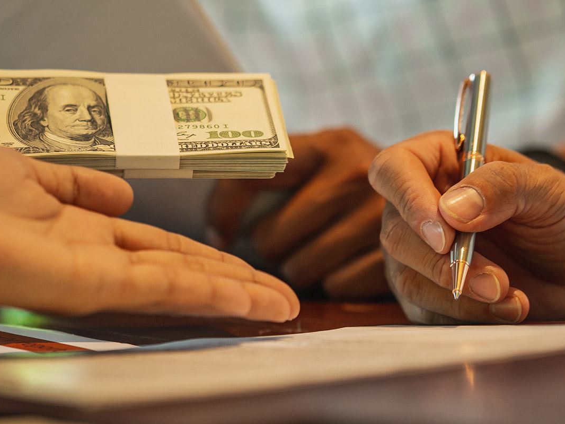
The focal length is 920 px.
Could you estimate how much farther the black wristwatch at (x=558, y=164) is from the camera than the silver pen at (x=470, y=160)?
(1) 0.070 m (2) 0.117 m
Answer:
2
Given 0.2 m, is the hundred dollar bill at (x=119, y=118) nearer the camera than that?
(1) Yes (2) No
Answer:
2
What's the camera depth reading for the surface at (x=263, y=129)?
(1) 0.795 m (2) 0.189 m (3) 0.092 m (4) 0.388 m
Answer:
4
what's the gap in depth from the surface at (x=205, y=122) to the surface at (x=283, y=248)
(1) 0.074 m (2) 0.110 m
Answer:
2
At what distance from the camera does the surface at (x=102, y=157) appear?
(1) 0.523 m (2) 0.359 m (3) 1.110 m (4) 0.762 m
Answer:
2
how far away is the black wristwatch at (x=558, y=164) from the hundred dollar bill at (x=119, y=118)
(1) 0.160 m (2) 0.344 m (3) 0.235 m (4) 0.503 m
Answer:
3
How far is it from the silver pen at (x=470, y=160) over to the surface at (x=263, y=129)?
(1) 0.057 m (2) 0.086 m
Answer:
2
